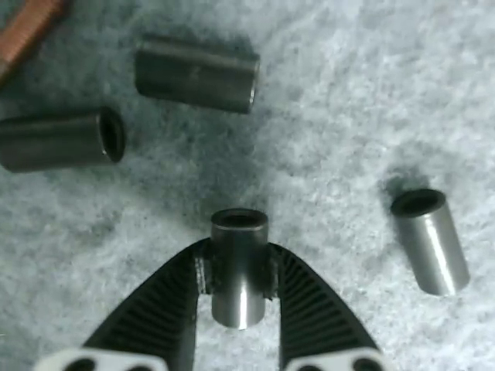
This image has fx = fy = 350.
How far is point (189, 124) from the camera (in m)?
0.117
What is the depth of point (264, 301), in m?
0.114
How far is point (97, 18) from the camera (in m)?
0.107
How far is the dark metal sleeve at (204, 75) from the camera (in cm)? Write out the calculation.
Actual size ≈ 3.4 cm
Edge pixels: (135, 62), (255, 85)
Apparent size = √((255 − 135)² + (85 − 62)²) = 122 px
Depth = focal length × actual size ÷ apparent size = 350 × 3.4 ÷ 122 = 9.8 cm
